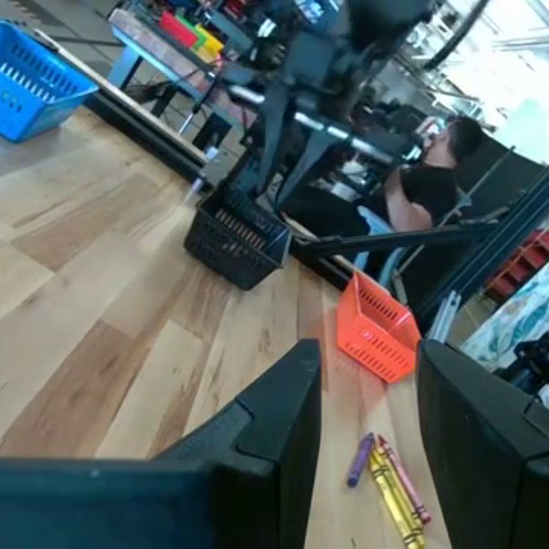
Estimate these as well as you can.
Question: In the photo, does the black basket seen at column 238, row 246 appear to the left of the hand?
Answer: yes

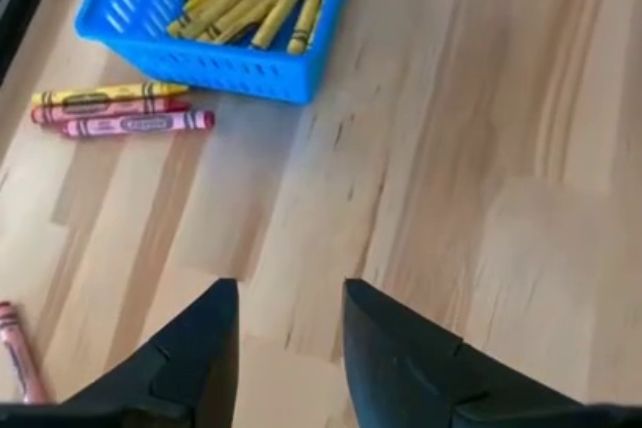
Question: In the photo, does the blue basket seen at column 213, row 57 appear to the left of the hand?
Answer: yes

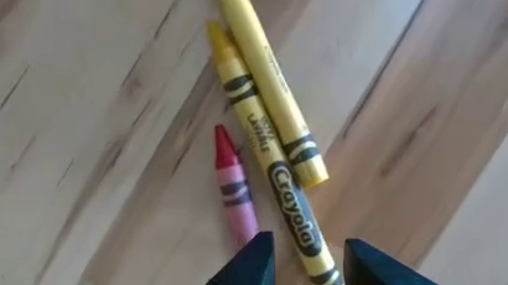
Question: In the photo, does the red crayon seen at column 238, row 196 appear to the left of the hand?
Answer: yes

